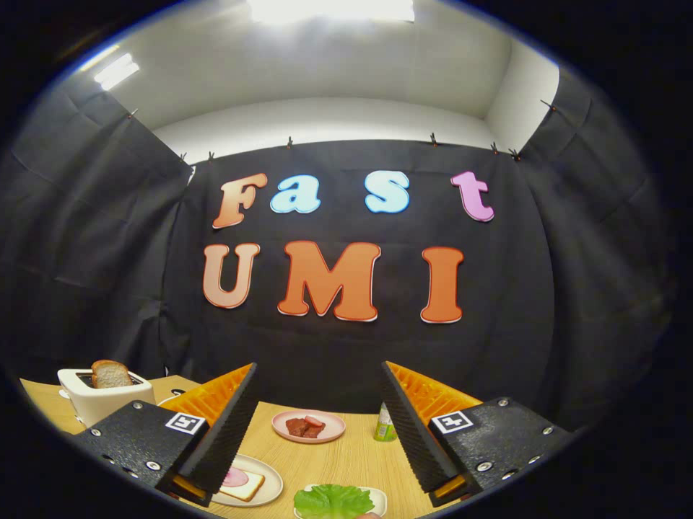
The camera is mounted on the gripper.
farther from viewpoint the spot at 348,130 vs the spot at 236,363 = The spot at 348,130
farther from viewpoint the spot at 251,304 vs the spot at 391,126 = The spot at 391,126
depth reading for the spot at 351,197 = 0.969 m
